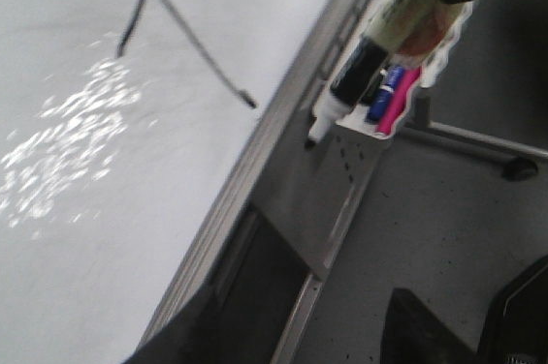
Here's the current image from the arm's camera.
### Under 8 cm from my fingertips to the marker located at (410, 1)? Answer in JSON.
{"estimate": false}

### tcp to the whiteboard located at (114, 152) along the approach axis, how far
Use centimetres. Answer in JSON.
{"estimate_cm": 15.4}

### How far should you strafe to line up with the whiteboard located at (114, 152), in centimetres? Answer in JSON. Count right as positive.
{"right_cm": -9.9}

